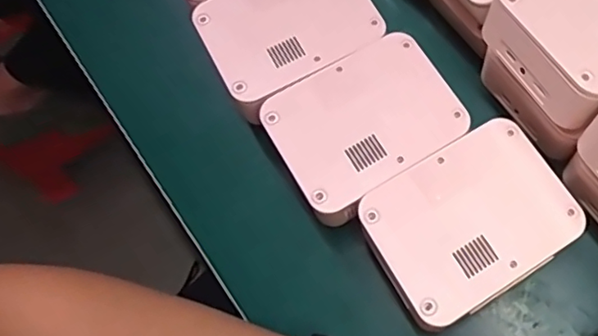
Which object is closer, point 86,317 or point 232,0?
point 86,317

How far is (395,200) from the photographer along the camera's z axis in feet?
1.239

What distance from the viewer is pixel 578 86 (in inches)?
11.95

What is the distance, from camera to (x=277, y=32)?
0.440 meters

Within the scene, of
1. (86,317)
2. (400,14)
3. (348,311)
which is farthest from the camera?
(400,14)

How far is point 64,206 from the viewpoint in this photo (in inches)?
55.09

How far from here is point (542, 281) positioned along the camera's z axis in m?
0.390

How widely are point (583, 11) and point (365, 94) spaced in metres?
0.159

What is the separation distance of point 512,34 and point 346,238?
0.188 m

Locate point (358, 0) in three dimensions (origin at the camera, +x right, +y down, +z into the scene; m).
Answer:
(0.046, -0.129, 0.432)

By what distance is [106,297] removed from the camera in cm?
39.2

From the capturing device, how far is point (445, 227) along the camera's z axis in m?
0.364

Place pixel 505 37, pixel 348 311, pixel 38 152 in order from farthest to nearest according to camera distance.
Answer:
1. pixel 38 152
2. pixel 348 311
3. pixel 505 37

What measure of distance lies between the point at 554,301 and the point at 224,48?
30.3 cm

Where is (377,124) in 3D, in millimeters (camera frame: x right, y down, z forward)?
(55, -31, 399)

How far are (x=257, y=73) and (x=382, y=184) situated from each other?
0.126 m

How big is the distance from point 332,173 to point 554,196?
15.0 cm

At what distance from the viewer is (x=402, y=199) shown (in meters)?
0.377

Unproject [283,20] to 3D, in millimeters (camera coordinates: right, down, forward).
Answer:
(-10, -114, 444)

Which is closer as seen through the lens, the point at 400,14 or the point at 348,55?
the point at 348,55

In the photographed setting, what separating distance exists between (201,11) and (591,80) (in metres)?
0.295

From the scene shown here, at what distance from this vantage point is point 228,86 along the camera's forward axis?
0.429 m

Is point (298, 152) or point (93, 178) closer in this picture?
point (298, 152)
